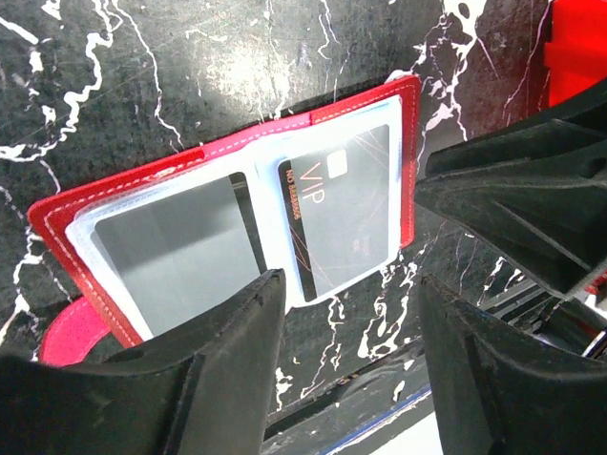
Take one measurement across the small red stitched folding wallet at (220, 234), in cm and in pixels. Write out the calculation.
True size ≈ 15.9 cm
Opposite edges: (77, 282), (415, 171)
Size in the image = √((415 − 77)² + (282 − 171)²) = 356 px
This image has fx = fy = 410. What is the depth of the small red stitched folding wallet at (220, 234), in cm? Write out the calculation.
Depth = focal length × true size ÷ size in the image = 410 × 15.9 ÷ 356 = 18.3 cm
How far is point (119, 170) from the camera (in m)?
0.139
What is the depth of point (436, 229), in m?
0.269
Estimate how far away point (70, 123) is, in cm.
12.4
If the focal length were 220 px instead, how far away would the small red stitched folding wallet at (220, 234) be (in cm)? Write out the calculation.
Depth = focal length × true size ÷ size in the image = 220 × 15.9 ÷ 356 = 9.8 cm
